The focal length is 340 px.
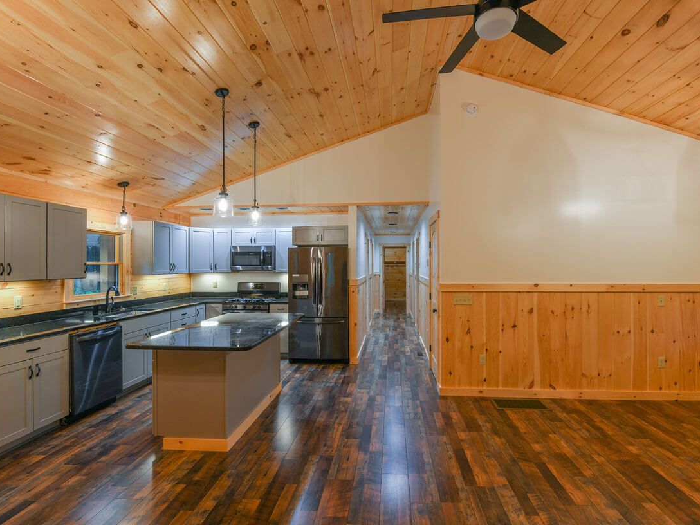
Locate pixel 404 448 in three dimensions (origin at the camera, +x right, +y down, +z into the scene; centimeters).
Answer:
(42, 146, 268)

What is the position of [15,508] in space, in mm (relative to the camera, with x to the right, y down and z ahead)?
(-1989, 1460, 2011)

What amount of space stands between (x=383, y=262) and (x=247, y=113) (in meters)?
8.56

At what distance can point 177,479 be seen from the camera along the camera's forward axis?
2284 millimetres

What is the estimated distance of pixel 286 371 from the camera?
15.4ft

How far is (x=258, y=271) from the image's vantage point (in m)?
5.71

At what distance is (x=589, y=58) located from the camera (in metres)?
3.02

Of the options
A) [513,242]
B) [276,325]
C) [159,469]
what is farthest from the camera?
[513,242]

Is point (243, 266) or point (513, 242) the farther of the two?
point (243, 266)

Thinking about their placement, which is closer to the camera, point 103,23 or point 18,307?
point 103,23

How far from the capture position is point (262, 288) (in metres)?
5.88

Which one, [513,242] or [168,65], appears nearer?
[168,65]

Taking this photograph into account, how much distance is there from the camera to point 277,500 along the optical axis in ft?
6.80

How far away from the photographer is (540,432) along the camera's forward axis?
2.94 metres

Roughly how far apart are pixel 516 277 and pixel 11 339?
460 cm

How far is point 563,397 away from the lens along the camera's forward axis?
12.1 feet

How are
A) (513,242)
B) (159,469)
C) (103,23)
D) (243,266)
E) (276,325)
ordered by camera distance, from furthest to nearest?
(243,266) → (513,242) → (276,325) → (159,469) → (103,23)

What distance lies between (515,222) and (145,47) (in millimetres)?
3630

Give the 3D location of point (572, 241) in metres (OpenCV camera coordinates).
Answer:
(2.40, -0.23, 3.70)

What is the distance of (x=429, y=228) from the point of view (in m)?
4.96

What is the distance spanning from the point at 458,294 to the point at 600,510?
2106 mm

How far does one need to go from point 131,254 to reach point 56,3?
337cm

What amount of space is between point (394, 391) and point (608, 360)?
231 centimetres
